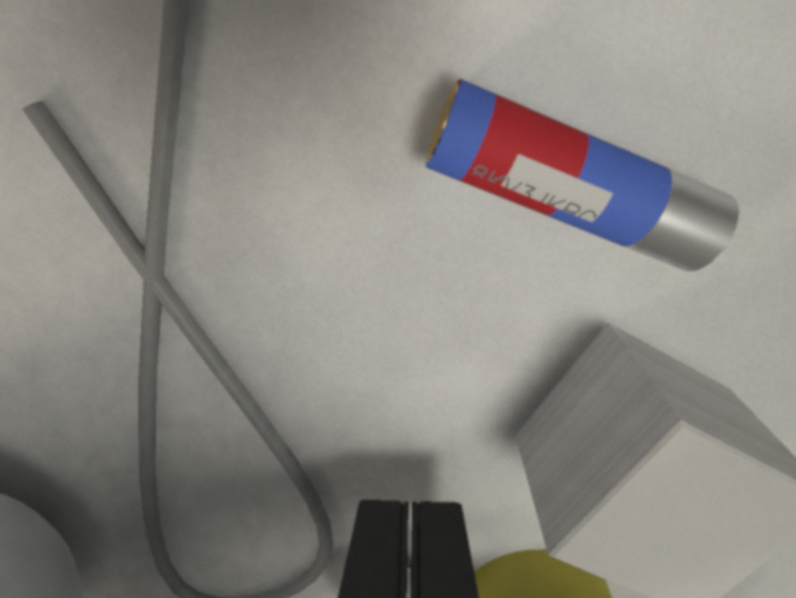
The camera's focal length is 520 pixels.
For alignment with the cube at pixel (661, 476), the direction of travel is right.
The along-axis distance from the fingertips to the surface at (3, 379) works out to 15 mm.
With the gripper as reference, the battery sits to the right.
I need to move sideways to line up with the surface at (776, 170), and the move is 64 mm right.
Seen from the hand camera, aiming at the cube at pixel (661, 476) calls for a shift up.
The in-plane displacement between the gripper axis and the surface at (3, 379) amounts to 90 mm left and 26 mm up.
